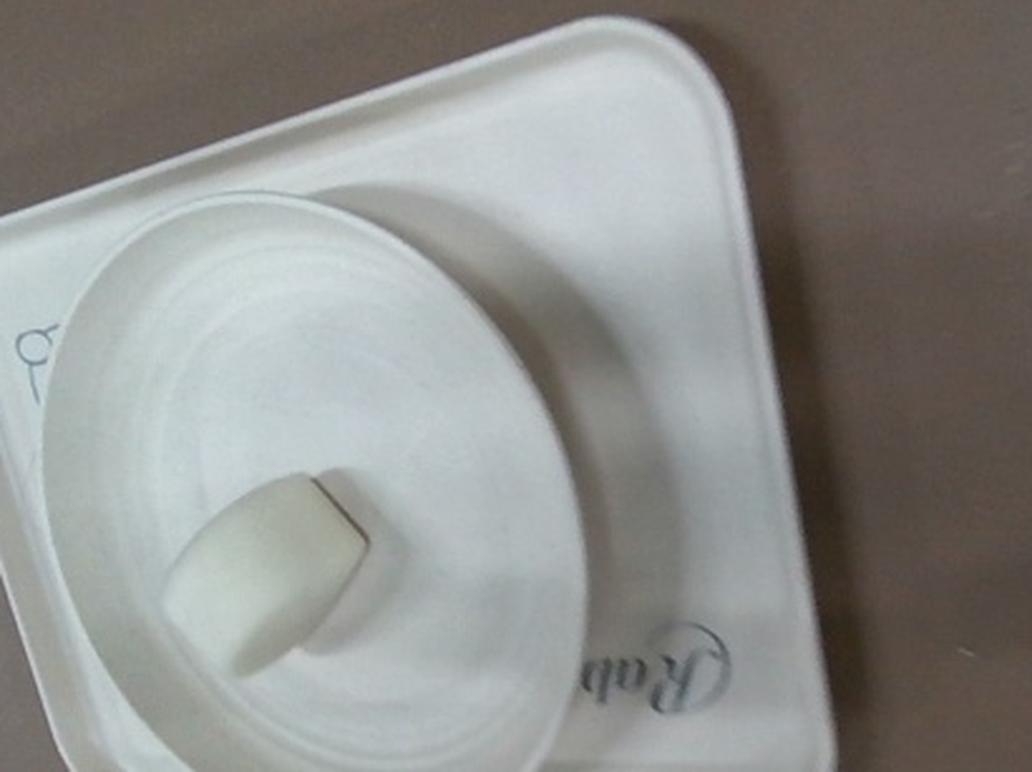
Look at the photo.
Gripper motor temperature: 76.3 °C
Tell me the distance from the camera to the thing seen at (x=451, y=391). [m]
Seen from the camera, the thing seen at (x=451, y=391) lies at a depth of 0.281 m.
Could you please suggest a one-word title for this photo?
Tableware
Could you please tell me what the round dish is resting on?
A white tray
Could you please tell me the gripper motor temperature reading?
76.3 °C
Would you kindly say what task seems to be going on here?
The robot seems to be either picking up a small pale object or placing it in a dish.
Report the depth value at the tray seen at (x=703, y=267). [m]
The distance from the camera to the tray seen at (x=703, y=267) is 0.248 m.
